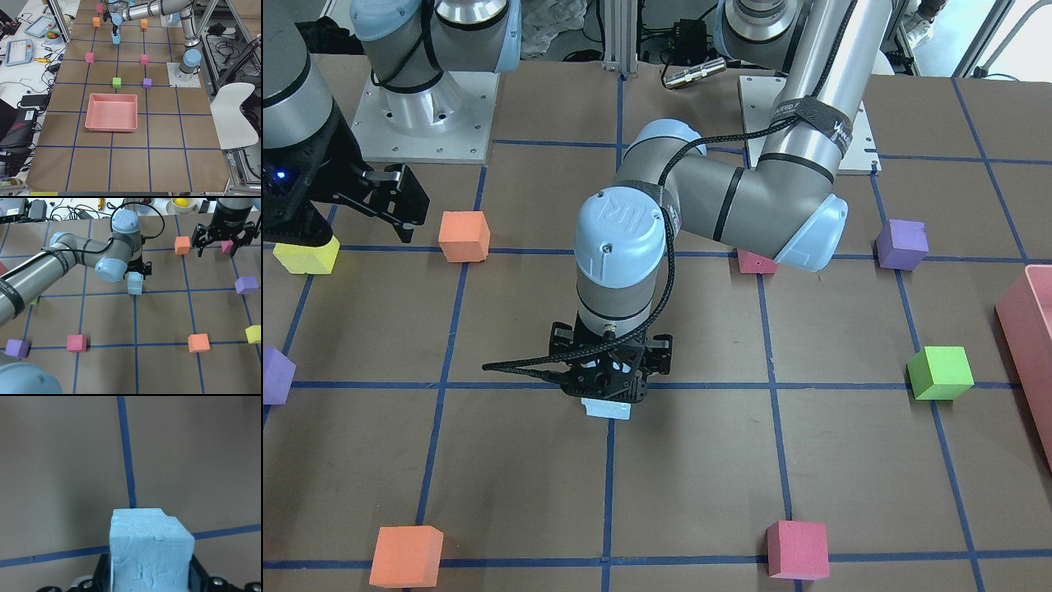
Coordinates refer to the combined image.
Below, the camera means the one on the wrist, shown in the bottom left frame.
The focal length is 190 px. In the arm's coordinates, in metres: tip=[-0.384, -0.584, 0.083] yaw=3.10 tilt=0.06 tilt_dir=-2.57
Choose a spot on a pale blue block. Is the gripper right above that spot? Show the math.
Pale blue block: pixel (151, 559)
Going straight down, the gripper lands at: (146, 562)
Offset right in the image ≈ 0.002 m
Offset up in the image ≈ 0.009 m
Image right, in the arm's axes = (cos(yaw), sin(yaw)) = (cos(3.10), sin(3.10)) = (-0.999, 0.042)
Image up, in the arm's axes = (-sin(yaw), cos(yaw)) = (-0.042, -0.999)
Move = offset right × image right + offset up × image up = 0.002 × (-0.999, 0.042) + 0.009 × (-0.042, -0.999) = (-0.002, -0.009) m
Target = tip + move = (-0.384, -0.584) + (-0.002, -0.009) = (-0.386, -0.593) m
Distance to move = √((-0.002)² + (-0.009)²) = 0.009 m
Lined up (within 0.02 m)? 0.009 < 0.02, so yes
